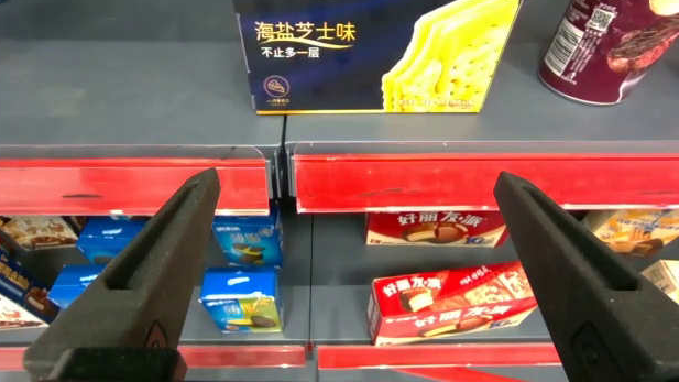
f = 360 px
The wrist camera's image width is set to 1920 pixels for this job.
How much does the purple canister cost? Can't tell from the photo.
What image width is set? The image width is set to 1920 pixels.
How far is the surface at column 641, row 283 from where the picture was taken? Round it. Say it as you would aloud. eight centimetres
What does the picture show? A gripper's two dark fingers reach toward store shelves with red front edges, holding packaged snacks in colorful boxes and a dark purple canister.
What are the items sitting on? They are on dark grey shelves with red strips along the front.
